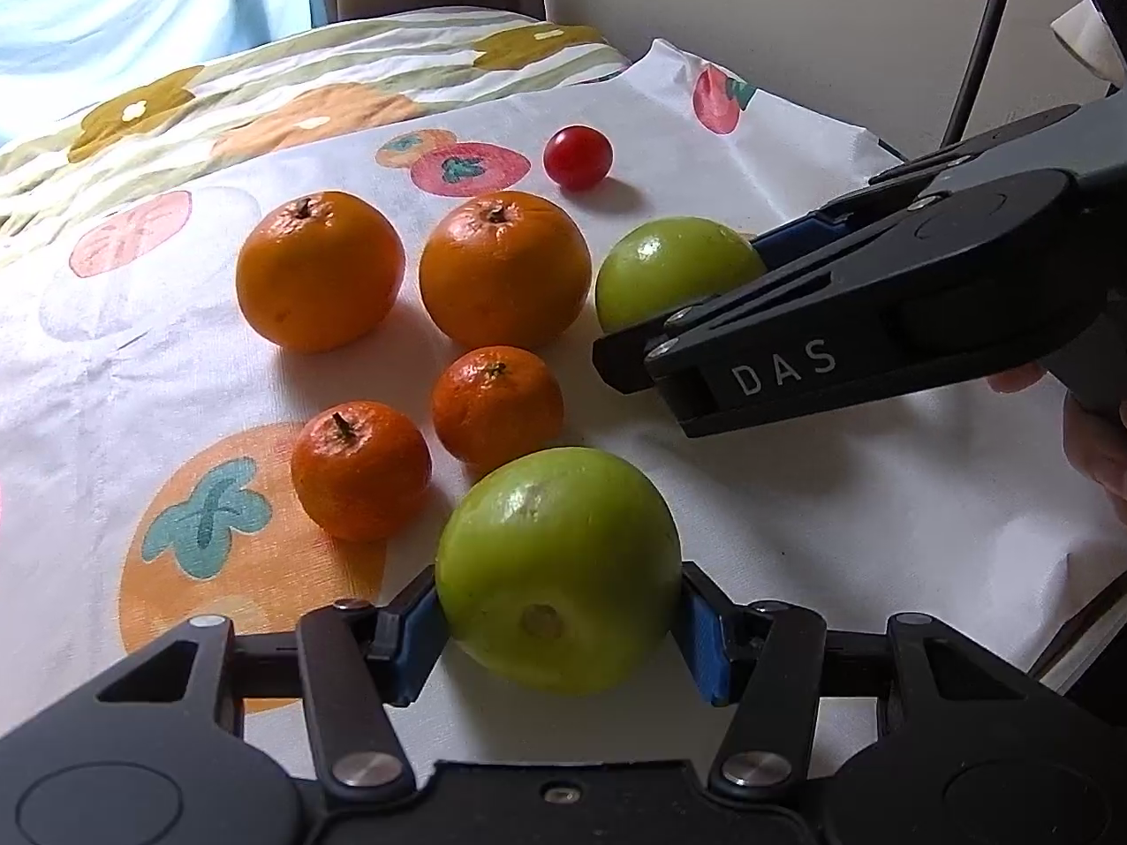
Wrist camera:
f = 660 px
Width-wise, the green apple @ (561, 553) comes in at 5 cm.
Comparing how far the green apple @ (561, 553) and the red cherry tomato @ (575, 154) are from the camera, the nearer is the green apple.
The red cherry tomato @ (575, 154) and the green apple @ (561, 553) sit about 22 cm from each other.
